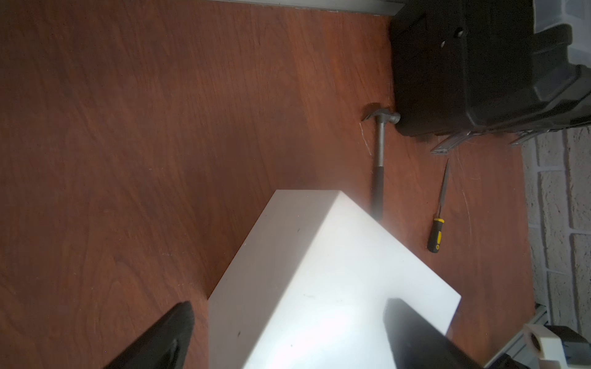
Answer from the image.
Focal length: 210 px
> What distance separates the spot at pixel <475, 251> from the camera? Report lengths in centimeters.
around 45.2 centimeters
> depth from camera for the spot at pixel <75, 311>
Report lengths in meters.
around 0.205 meters
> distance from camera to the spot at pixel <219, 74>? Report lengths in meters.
around 0.256 meters
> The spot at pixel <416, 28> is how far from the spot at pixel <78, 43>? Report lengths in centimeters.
around 41.9 centimeters
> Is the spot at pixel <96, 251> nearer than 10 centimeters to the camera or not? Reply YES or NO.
NO
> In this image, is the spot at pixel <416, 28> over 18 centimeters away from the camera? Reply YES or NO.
YES
